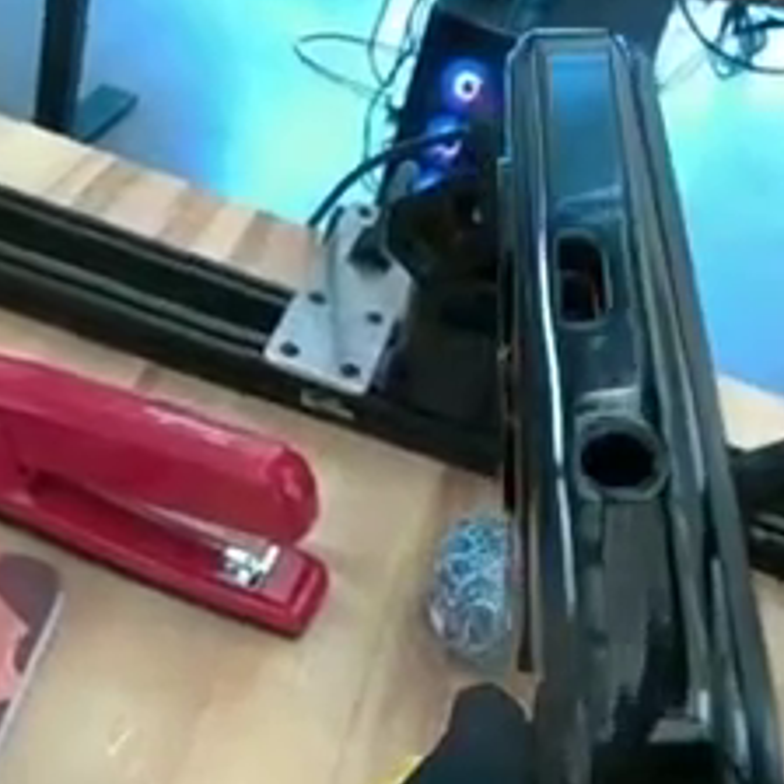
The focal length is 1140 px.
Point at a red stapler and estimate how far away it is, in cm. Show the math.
Pixel: (176, 495)
Endpoints: (76, 552), (132, 394)
Span in the image = √((132 - 76)² + (552 - 394)²) = 168 px
Actual span ≈ 6.7 cm
Distance = focal length · actual span / span in the image = 1140 · 6.7 / 168 = 45.5 cm
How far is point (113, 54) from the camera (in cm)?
281.9
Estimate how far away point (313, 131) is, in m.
2.84
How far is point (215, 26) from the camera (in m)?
3.13
